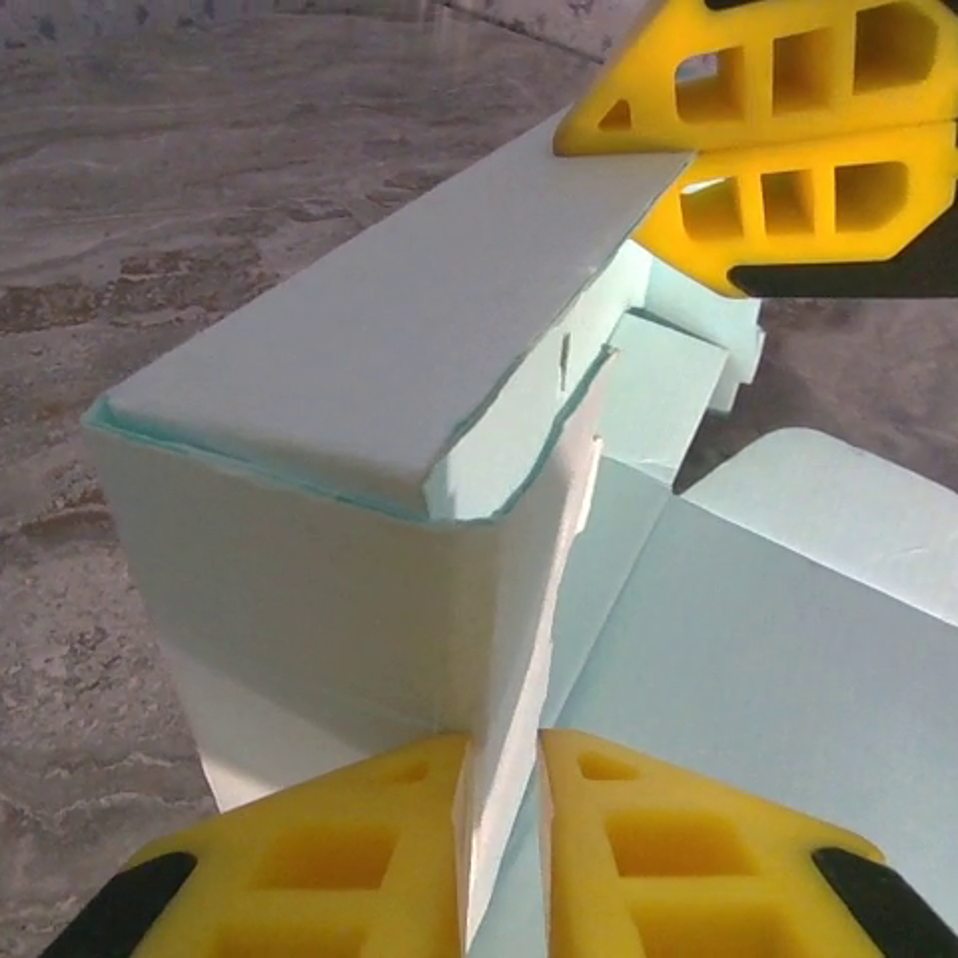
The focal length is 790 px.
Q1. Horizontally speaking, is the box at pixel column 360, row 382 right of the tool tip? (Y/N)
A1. N

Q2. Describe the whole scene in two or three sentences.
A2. Two yellow grippers with black parts are holding a partly folded, pale white and light teal cardboard box. One gripper is at the bottom of the view and the other reaches in from the upper right. The box's flaps are open above a brownish-grey, streaked surface.

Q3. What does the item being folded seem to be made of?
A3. Thin cardboard

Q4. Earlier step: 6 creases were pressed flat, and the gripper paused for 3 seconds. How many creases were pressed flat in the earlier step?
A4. In the earlier step, 6 creases were pressed flat.

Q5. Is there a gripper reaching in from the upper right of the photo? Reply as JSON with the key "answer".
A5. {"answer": "yes"}

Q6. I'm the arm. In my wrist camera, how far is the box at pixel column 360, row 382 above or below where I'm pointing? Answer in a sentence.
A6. Viewed through the wrist-mounted camera, the box at pixel column 360, row 382 is displaced vertically from the gripper's boresight by 4.7 cm up.

